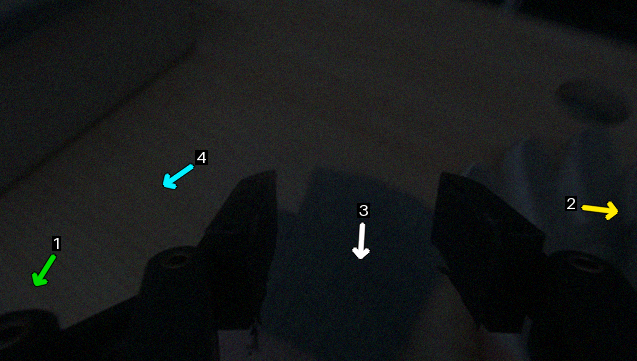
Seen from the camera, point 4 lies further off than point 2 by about 52 millimeters.
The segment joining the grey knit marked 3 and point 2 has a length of 131 millimeters.
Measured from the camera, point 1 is 189 millimeters away.
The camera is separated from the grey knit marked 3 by 183 millimeters.
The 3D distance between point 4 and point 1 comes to 85 millimeters.
